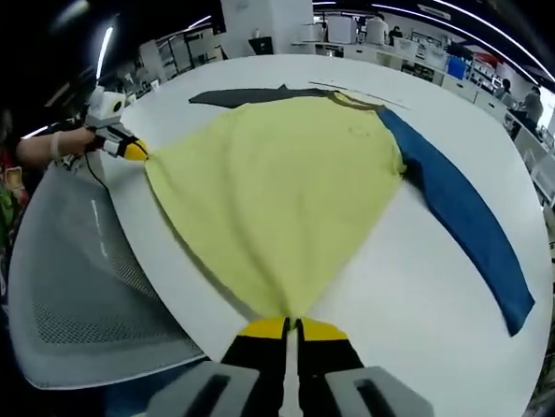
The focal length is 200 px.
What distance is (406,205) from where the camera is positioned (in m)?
0.186

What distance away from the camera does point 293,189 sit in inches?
8.47

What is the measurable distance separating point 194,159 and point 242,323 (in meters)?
0.251

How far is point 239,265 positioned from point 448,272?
0.659 feet

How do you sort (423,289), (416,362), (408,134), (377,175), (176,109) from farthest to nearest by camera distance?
1. (176,109)
2. (408,134)
3. (377,175)
4. (423,289)
5. (416,362)

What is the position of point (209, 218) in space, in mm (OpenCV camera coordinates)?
(-74, 10, 206)

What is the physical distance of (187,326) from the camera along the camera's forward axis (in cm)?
13.9

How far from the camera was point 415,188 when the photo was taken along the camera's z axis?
200 mm

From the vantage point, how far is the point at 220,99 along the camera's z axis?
1.565ft

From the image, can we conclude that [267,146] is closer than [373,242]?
No

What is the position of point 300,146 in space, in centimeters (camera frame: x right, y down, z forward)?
(3.1, -8.8, 26.8)

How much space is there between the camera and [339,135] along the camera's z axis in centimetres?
27.8

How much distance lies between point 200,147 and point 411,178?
1.082 feet

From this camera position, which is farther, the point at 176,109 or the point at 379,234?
the point at 176,109

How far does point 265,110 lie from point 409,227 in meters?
0.333

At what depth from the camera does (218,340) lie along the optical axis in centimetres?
13.0

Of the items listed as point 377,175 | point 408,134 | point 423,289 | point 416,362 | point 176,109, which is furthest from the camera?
point 176,109

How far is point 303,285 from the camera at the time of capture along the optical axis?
14.1 centimetres

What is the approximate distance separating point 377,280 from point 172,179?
287 millimetres

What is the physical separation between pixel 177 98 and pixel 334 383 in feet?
2.916

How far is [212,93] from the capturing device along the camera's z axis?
1.774 ft

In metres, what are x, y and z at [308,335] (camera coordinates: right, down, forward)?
(0.015, 0.061, 0.080)

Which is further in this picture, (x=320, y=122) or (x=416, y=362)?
(x=320, y=122)
